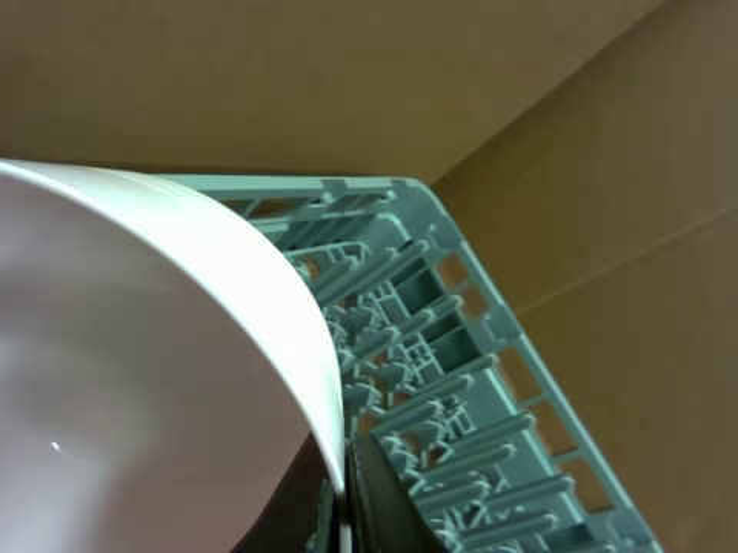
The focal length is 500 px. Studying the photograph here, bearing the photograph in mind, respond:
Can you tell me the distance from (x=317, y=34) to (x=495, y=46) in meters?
0.164

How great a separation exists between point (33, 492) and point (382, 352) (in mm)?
302

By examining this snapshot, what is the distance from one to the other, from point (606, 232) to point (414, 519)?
1.758 feet

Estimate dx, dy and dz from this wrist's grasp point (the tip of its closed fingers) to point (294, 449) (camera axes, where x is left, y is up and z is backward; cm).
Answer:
(1.2, -0.7, -2.5)

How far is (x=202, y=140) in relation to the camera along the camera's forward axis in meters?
0.293

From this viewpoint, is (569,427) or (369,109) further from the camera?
(569,427)

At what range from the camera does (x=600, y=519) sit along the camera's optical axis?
417mm

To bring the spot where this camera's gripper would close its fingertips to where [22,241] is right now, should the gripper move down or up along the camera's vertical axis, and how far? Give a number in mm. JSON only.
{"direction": "up", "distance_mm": 42}

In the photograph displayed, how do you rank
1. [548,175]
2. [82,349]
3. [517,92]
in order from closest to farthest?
[82,349] → [517,92] → [548,175]

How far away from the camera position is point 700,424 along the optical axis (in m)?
0.515

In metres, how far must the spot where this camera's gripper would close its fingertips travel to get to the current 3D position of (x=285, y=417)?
0.028

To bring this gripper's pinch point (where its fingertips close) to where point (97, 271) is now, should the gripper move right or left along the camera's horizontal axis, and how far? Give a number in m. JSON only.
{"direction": "left", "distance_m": 0.055}

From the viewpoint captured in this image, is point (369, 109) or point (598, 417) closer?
point (369, 109)

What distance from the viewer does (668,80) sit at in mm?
476

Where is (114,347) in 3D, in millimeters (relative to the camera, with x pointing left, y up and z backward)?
(64, -18, -121)

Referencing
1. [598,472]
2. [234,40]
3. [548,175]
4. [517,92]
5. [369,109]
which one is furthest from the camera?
[548,175]

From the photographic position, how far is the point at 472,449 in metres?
0.405

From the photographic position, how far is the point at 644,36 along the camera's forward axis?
475 mm

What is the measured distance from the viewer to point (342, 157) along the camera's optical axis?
0.405 metres

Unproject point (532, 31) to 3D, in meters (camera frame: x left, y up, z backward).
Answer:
(-0.121, 0.182, -0.376)

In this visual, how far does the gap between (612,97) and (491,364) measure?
0.293 m

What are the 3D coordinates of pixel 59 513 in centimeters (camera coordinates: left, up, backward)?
(8.0, -6.1, -12.3)

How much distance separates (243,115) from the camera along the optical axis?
29.4 cm

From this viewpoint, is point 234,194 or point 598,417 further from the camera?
point 598,417

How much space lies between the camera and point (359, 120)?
366mm

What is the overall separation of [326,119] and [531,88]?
22.5 centimetres

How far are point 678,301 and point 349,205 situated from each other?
355 millimetres
